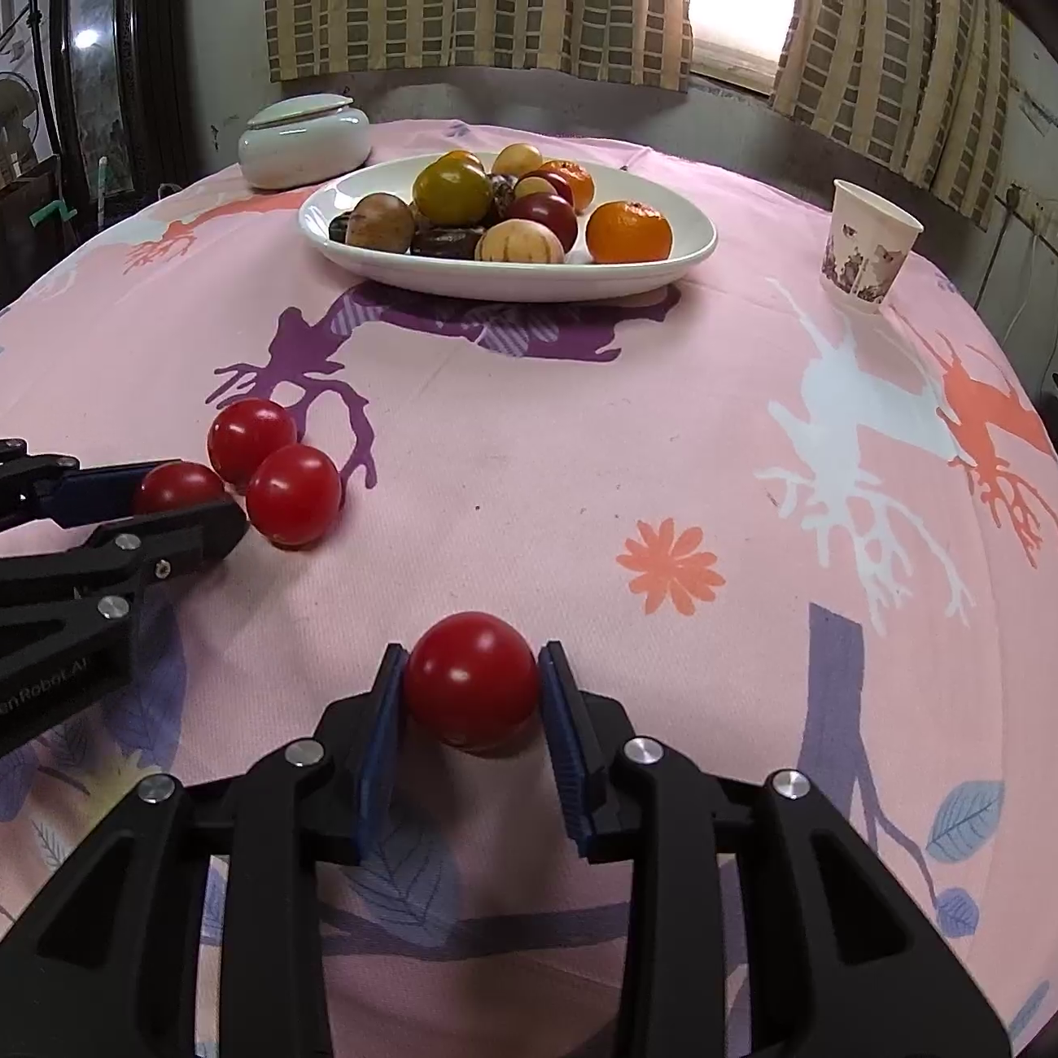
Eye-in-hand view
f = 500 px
Suppose a depth-based mist overlay is applied to the picture. Which of the paper cup or the red tomato seen at [473, 674] would be hidden less by the mist? the red tomato
Sweeping the paper cup farther from the red tomato seen at [473, 674]: fingers go on which side of the paper cup, left or right, in the camera view? left
If the image is turned a quarter turn counterclockwise, does the white jar end up lower or higher than the paper cup? lower
A pointer held at the red tomato seen at [473, 674] should indicate the white jar. Which way in the image does it aim horizontally, left or right? left
Treating the picture as a map oriented with south at the top, which is further south: the paper cup or the red tomato seen at [473, 674]? the paper cup
